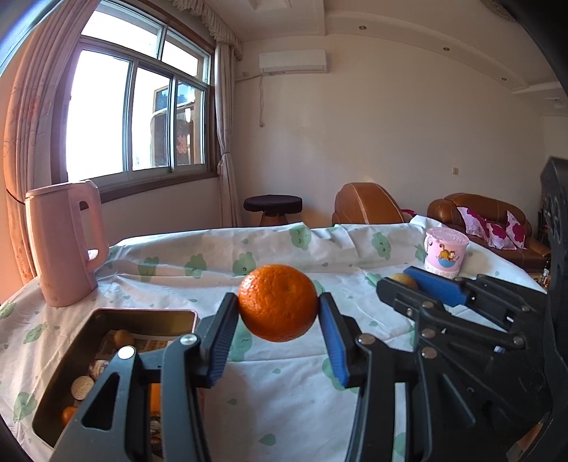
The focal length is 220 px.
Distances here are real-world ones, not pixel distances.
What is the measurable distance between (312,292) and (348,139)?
99.32 inches

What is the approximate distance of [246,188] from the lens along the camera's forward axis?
8.407ft

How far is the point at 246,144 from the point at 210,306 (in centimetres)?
247.6

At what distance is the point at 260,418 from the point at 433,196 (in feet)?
9.499

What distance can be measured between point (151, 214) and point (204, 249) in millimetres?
1247

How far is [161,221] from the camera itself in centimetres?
147.7

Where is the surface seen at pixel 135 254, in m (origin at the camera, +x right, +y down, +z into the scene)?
(-0.288, 0.022, 0.371)

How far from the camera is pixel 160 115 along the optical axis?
139.3cm

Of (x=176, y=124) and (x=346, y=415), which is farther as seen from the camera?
(x=176, y=124)

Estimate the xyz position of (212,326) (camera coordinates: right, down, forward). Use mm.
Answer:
(-27, 35, 84)

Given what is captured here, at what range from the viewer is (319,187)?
2.424 meters

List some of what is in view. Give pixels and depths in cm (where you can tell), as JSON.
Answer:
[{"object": "pink kettle", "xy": [64, 246]}, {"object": "pink cartoon cup", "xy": [445, 256], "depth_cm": 33.2}, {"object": "open metal tin", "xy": [142, 314], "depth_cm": 21.0}]

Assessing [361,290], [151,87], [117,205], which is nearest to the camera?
[361,290]

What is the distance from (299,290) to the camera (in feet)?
0.360

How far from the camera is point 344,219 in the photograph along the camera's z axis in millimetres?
1778

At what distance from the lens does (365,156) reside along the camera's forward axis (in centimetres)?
220.6

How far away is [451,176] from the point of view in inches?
79.27

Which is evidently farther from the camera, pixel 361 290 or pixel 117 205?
pixel 117 205
